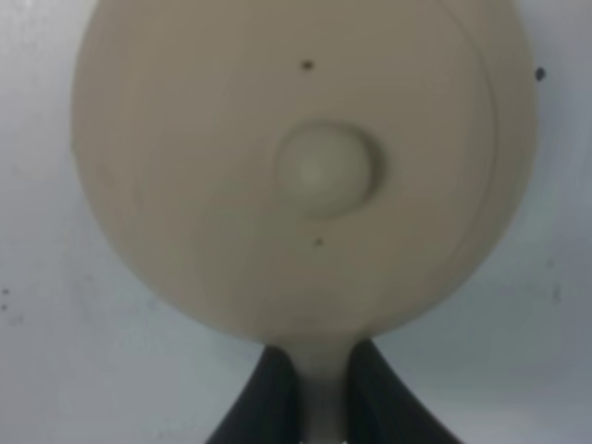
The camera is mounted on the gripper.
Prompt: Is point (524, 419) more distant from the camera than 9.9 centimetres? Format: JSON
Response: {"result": true}

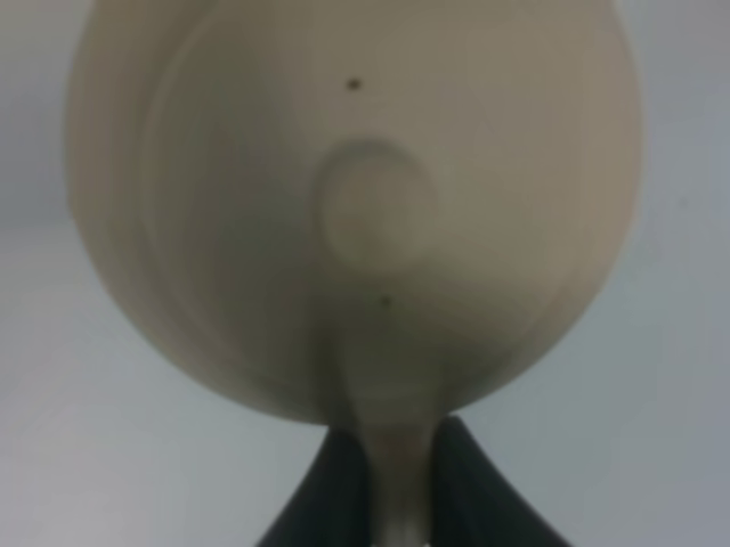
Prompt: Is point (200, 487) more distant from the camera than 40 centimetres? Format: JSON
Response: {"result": false}

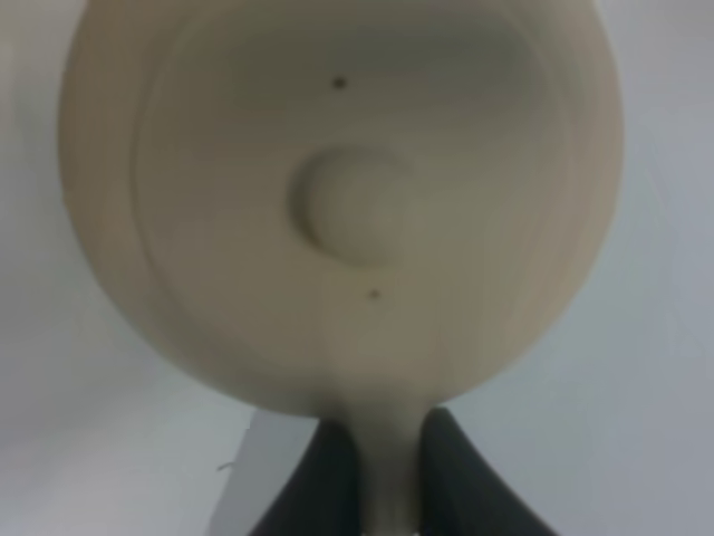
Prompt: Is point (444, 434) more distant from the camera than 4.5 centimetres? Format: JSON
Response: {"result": true}

